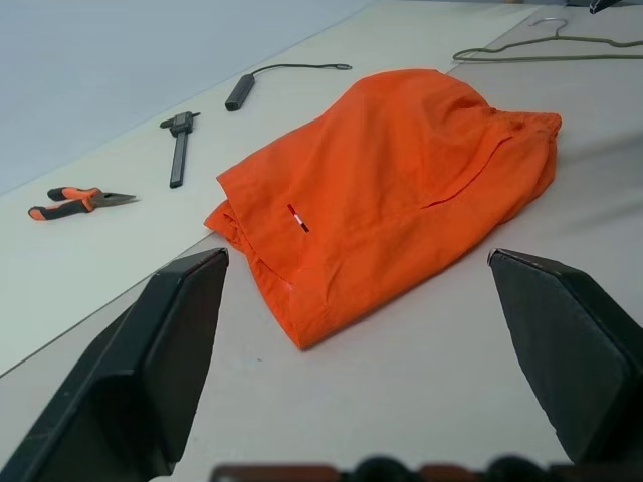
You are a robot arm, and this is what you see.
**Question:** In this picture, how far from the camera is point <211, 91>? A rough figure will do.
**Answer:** 70 cm.

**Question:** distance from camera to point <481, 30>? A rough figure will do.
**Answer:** 66 cm.

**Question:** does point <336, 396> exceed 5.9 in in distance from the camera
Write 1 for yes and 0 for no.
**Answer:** 1

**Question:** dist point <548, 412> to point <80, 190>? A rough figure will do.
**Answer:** 55 cm.

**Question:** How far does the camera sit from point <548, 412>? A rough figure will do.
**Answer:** 8 cm.

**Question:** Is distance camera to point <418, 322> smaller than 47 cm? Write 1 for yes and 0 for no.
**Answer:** 1

